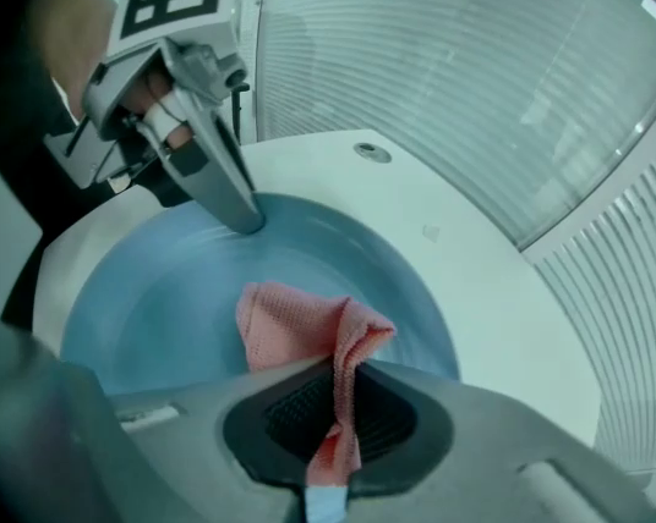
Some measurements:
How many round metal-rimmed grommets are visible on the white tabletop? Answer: One grommet.
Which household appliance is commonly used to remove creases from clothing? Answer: An iron.
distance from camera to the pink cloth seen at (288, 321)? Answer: Approximately 11.7 cm
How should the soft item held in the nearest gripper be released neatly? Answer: Lower it gently until it is supported from beneath, then open the jaws slowly so that it does not snag.
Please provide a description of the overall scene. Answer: A gripper in the foreground holds a pink textured cloth above a large blue round dish on a white table. A second gripper device, with a hand partly visible at it, reaches over the dish from the upper left. Ribbed, translucent panels stand behind the table.
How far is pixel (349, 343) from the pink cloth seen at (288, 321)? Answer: Approximately 4.5 cm
